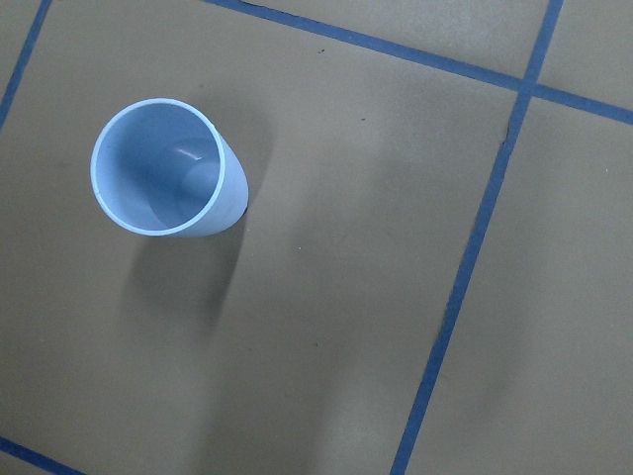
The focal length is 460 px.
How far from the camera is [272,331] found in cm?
34.5

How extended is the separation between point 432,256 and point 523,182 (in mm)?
86

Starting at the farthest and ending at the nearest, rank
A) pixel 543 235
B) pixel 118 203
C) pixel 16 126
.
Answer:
pixel 16 126
pixel 543 235
pixel 118 203

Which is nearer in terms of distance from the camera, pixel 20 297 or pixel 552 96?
pixel 552 96

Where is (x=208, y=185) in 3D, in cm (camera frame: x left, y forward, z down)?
(8.3, 34.9, -3.8)

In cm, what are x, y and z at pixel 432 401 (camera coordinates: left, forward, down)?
(-8.3, 33.0, 11.9)

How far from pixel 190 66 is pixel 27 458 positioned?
33.4cm

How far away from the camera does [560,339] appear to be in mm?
325

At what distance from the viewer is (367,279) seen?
341 mm

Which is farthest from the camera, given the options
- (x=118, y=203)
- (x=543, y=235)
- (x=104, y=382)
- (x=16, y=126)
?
(x=16, y=126)

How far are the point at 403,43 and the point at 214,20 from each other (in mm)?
152

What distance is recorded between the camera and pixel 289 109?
35.7 cm

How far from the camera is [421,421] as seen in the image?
1.082ft

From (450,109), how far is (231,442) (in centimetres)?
29.9

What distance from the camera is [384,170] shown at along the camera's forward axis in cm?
34.6

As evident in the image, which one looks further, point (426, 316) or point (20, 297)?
point (20, 297)

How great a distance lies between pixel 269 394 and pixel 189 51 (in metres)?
0.276

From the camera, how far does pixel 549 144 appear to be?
336 millimetres

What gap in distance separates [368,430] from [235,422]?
0.323 ft

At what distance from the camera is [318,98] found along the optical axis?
13.99 inches

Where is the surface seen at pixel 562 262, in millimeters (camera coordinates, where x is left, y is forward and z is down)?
(-176, 329, 19)

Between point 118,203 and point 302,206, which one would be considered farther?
point 302,206

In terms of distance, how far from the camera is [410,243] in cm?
34.0
